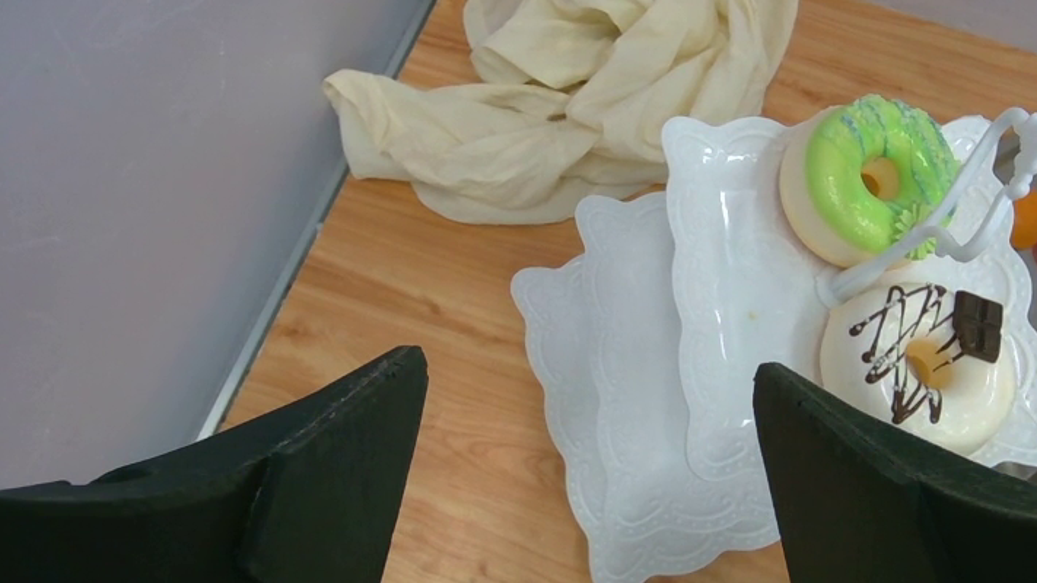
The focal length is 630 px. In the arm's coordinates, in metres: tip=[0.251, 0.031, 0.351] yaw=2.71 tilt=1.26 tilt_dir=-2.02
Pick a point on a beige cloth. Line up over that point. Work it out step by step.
Beige cloth: at (629, 26)
Going straight down, the gripper lands at: (558, 489)
Offset right in the image ≈ 0.038 m
Offset up in the image ≈ 0.340 m
Image right, in the arm's axes = (cos(yaw), sin(yaw)) = (cos(2.71), sin(2.71)) = (-0.908, 0.418)
Image up, in the arm's axes = (-sin(yaw), cos(yaw)) = (-0.418, -0.908)
Move = offset right × image right + offset up × image up = 0.038 × (-0.908, 0.418) + 0.340 × (-0.418, -0.908) = (-0.177, -0.293) m
Target = tip + move = (0.251, 0.031) + (-0.177, -0.293) = (0.074, -0.262) m
Distance to move = √((-0.177)² + (-0.293)²) = 0.342 m
Lined up before the move (within 0.02 m)? 0.342 ≥ 0.02, so no
